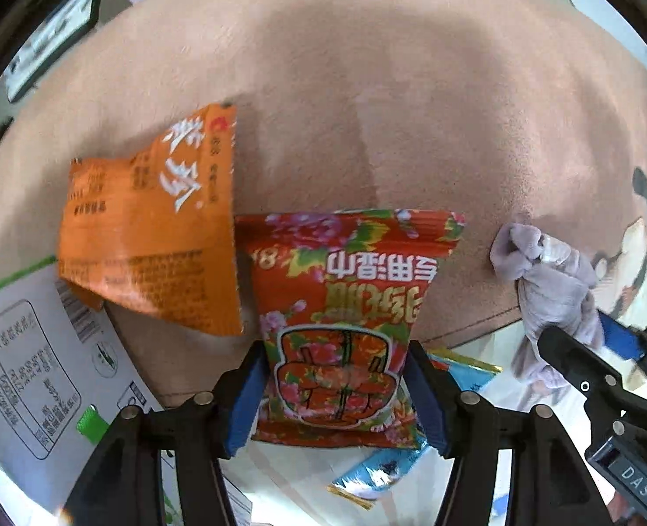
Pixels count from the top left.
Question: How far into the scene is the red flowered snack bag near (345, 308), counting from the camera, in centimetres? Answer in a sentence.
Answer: The estimated depth of the red flowered snack bag near (345, 308) from the camera is 8.4 cm.

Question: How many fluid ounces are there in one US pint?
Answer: One US pint contains 16 US fluid ounces.

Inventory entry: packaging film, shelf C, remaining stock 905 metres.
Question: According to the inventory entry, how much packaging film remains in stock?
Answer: 905 metres

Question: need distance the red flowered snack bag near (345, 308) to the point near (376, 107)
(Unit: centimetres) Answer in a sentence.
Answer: The Euclidean distance from the red flowered snack bag near (345, 308) to the point near (376, 107) measures 6.6 cm.

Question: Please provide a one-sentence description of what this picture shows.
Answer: A black two-jawed gripper is positioned over a beige surface strewn with colourful packets, a printed white package and a bunched-up piece of pale fabric.

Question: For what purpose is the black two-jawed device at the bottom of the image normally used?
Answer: Grasping and holding objects

